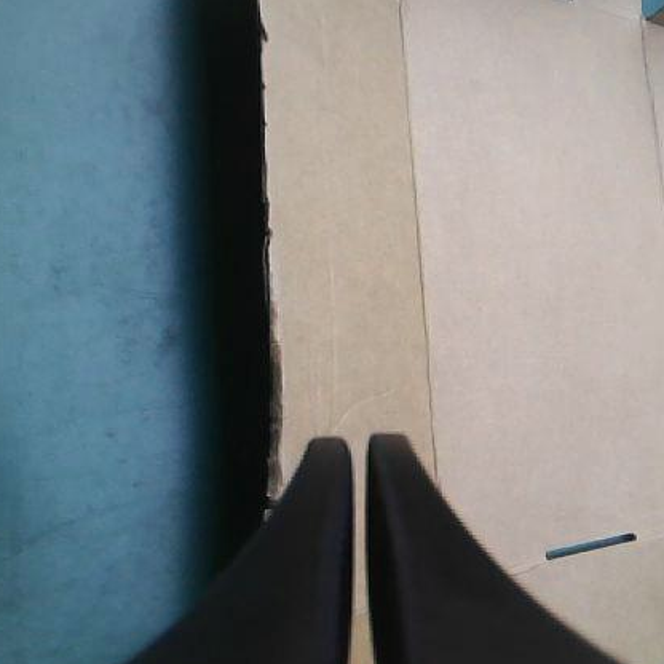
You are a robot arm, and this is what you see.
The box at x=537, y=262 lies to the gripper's right.
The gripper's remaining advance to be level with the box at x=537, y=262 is 26.2cm.
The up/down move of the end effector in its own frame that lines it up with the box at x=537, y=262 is 5.4cm down.
